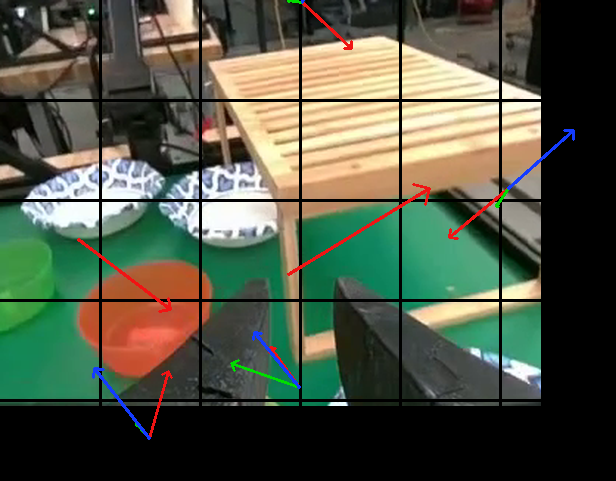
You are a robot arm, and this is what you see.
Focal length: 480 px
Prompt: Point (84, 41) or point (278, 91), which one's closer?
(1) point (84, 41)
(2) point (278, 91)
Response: 2

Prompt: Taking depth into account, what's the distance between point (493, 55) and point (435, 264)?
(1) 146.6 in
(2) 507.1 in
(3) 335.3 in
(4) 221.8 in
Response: 1

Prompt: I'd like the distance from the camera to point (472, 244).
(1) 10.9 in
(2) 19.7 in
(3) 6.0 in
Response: 2

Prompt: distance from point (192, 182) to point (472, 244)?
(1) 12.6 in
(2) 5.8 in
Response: 1

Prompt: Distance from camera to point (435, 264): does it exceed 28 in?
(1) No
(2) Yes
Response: 1

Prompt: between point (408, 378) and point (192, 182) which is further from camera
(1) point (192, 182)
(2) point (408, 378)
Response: 1

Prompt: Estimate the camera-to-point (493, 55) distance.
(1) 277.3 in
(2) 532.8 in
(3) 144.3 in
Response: 3

